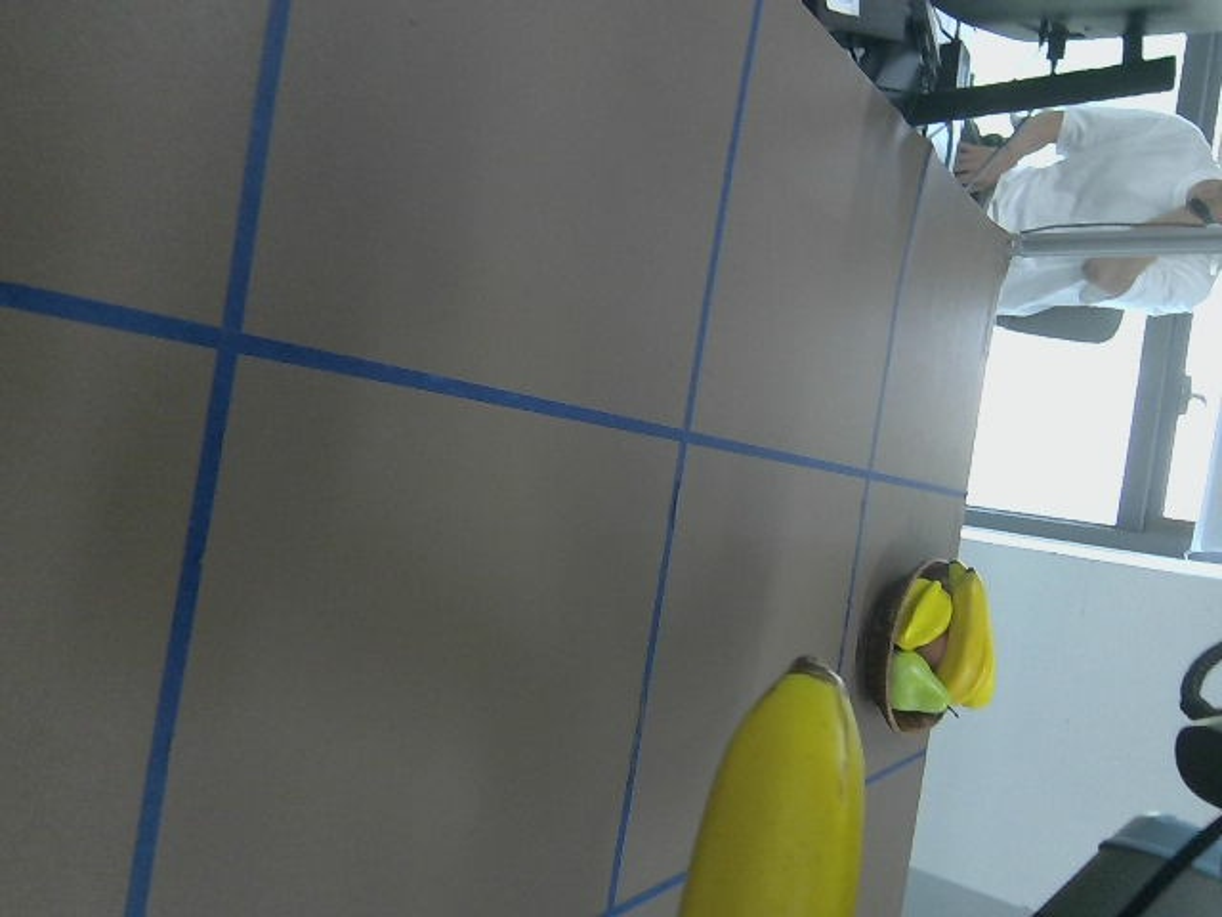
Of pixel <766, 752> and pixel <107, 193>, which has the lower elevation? Pixel <107, 193> is lower.
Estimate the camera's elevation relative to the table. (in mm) The camera is at 399 mm.
